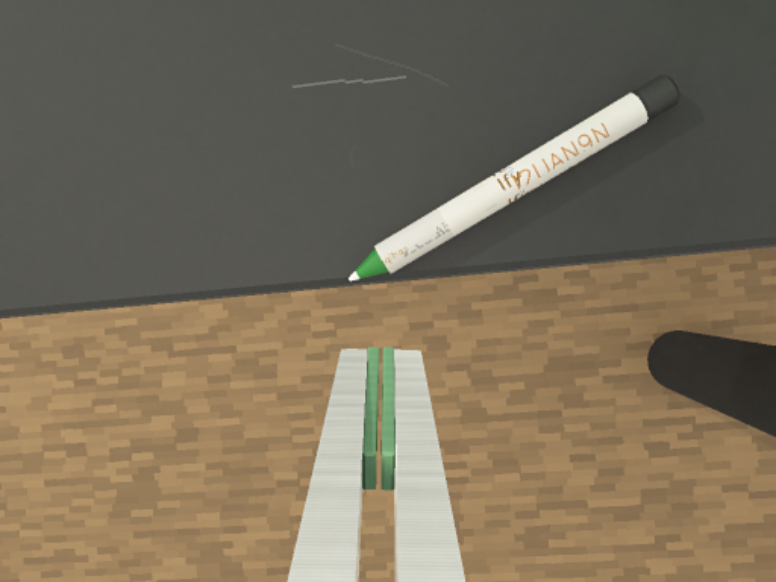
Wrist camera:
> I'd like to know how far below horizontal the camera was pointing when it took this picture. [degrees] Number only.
84
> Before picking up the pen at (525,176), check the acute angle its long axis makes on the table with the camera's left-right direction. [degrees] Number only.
30
